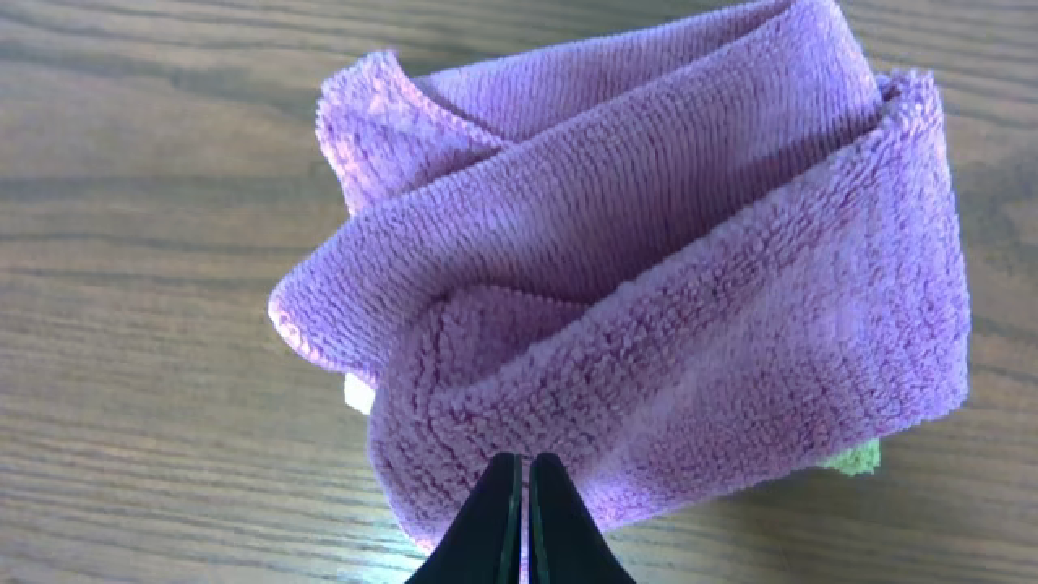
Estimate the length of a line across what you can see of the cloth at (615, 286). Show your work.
Physical span ≈ 12.8 cm
Opposite edges: (583, 41), (647, 517)
Span in pixels = √((647 - 583)² + (517 - 41)²) = 480 px
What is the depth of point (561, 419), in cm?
10.8
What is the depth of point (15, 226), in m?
0.20
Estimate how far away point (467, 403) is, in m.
0.10
